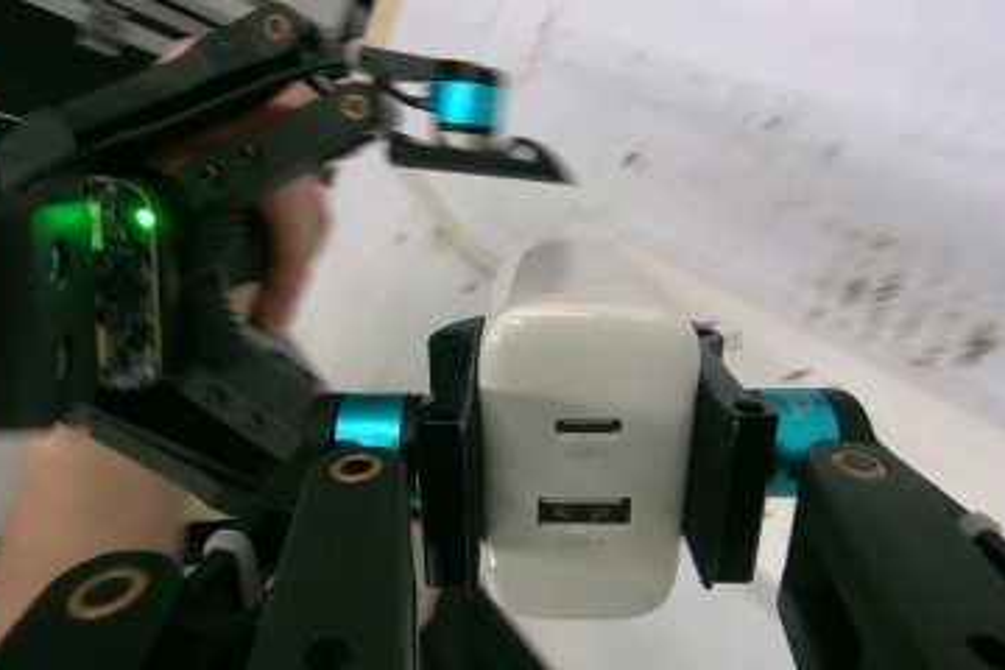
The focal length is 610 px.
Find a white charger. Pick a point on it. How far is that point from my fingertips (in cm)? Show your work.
Where the fingertips would meet: at (555, 369), depth ≈ 11.2 cm
White charger: at (587, 453), depth ≈ 8.7 cm
Ahead = object depth − fingertip depth = 8.7 − 11.2 = -2.5 cm
Right of the fingertips ≈ 0.3 cm
Down from the fingertips ≈ 1.1 cm
Total distance = √(ahead² + right² + down²) = √((-2.5)² + 0.3² + 1.1²) = 2.7 cm
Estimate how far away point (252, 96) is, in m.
0.14
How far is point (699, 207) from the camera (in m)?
0.29
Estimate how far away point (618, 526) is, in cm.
9.0
